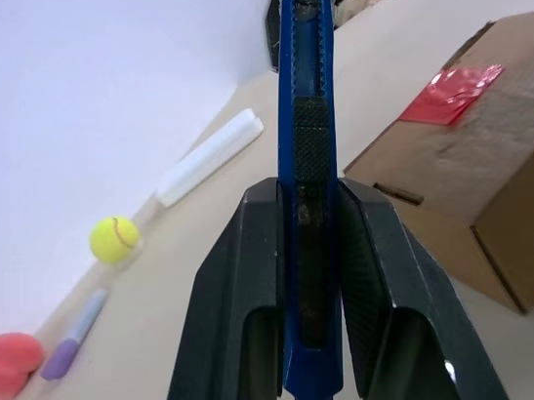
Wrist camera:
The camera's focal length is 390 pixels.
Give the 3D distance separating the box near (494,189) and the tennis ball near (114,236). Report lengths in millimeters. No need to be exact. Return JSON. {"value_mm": 483}
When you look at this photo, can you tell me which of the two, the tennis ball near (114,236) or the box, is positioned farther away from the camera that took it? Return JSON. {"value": "tennis ball"}
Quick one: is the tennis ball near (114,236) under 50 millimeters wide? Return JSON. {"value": false}
